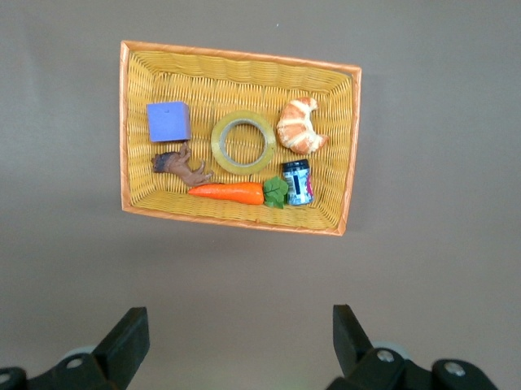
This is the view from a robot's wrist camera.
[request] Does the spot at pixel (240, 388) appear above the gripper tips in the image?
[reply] No.
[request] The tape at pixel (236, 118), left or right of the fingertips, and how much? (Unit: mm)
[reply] 31 mm left, more or less.
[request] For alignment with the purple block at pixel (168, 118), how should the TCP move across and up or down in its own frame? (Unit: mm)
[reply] It's 141 mm left and 147 mm up in the gripper's frame.
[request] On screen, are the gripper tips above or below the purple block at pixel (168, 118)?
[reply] The gripper tips appear below the purple block at pixel (168, 118) in the photo.
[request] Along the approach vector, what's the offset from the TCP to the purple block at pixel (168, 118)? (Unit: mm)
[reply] 378 mm from the fingertips.
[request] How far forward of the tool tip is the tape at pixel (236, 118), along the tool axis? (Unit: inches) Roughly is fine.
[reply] Around 16 in forward.
